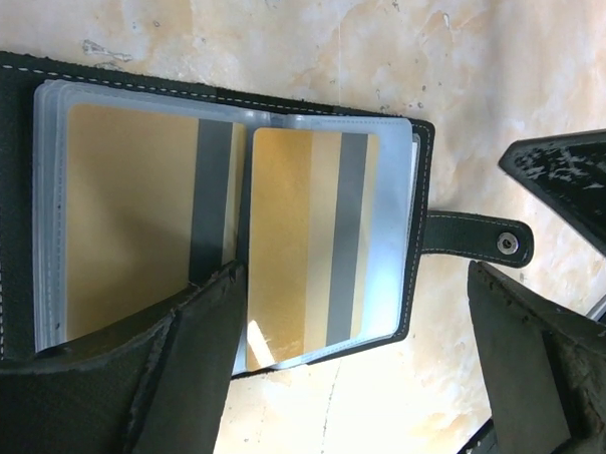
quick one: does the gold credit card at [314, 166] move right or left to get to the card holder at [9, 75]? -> Left
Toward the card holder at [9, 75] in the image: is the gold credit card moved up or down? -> Up
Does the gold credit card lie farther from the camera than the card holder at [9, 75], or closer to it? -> Farther
